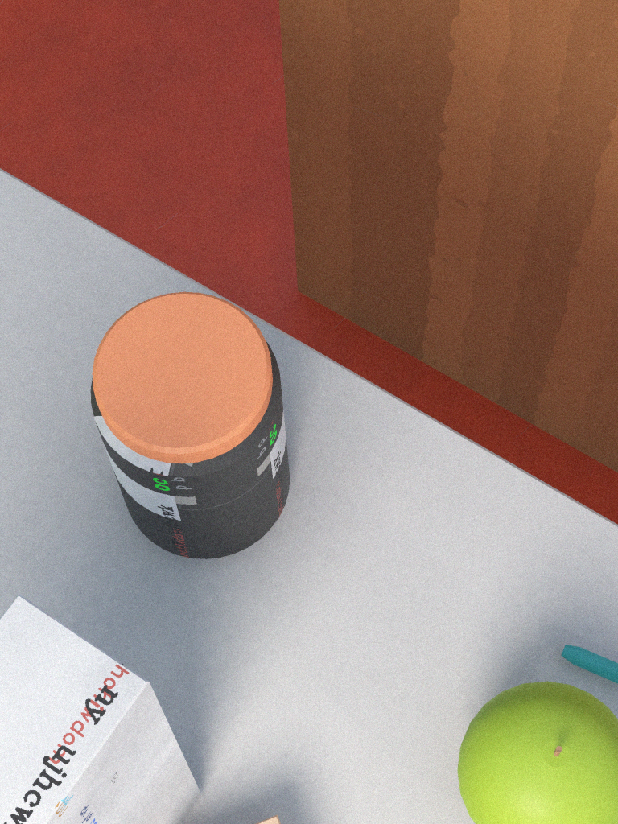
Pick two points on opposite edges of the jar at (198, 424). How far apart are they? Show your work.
Real size ~ 8.4 cm
Edges: (100, 434), (283, 416)
Size in pixels = sqrt((283 - 100)**2 + (434 - 416)**2) = 184 px
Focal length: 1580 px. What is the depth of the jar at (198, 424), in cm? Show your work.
Distance = focal length * real size / size in pixels = 1580 * 8.4 / 184 = 72.1 cm
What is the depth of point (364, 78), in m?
1.307
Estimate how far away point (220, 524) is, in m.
0.763
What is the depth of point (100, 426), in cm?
71.2
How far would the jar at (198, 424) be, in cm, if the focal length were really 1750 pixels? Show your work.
Distance = focal length * real size / size in pixels = 1750 * 8.4 / 184 = 79.9 cm
